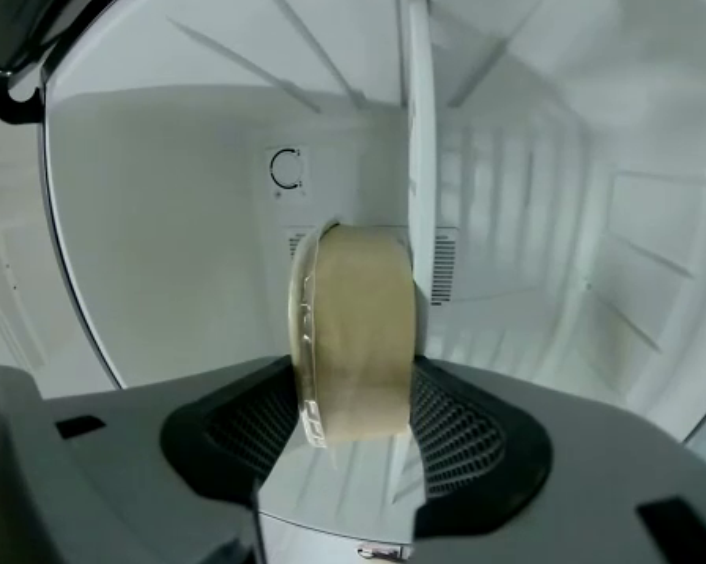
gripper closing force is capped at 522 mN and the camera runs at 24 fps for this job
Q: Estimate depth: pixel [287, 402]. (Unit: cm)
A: roughly 9.4 cm
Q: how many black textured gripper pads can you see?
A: two
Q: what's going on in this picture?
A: a gripper with black textured pads is holding a beige object with a clear plastic edge inside a white, empty-looking compartment that has a divider down the middle.
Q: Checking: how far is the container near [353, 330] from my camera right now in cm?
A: roughly 8.9 cm
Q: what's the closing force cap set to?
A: the closing force is capped at 522 mN.
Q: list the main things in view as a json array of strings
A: ["gripper fingers", "beige object with clear plastic edge", "round dial", "vent slots", "white divider", "white ribbed interior"]
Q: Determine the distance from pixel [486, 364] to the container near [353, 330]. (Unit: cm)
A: roughly 28.8 cm
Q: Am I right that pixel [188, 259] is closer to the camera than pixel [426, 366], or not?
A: no
